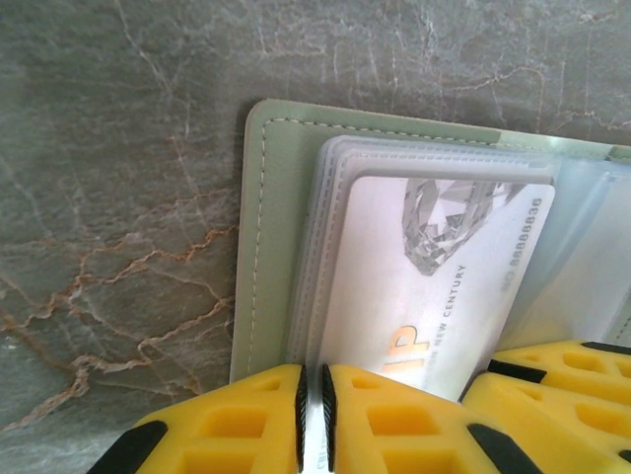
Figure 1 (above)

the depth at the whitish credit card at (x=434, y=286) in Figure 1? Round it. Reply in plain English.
Around 9 centimeters.
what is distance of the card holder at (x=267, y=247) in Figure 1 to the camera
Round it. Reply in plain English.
It's about 8 centimeters away.
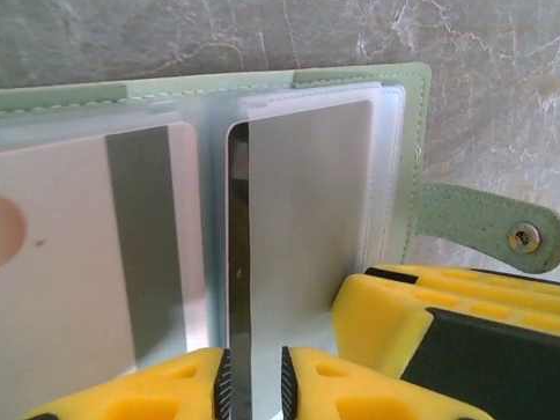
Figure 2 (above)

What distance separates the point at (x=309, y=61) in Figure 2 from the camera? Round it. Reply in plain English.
12 centimeters or so.
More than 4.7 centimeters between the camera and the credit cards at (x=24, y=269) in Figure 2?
yes
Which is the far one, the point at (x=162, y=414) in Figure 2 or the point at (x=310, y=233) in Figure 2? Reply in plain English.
The point at (x=310, y=233) in Figure 2, by depth.
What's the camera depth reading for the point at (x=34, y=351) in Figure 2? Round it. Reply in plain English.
Somewhere near 8 centimeters.
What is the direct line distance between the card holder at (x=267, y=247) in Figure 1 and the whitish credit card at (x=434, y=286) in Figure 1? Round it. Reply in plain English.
Around 4 centimeters, point to point.
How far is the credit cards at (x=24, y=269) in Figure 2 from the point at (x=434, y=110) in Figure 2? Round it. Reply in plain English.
Roughly 14 centimeters in a straight line.
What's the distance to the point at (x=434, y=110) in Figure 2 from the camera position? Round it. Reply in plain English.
Depth: 17 centimeters.
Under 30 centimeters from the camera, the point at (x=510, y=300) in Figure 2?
yes
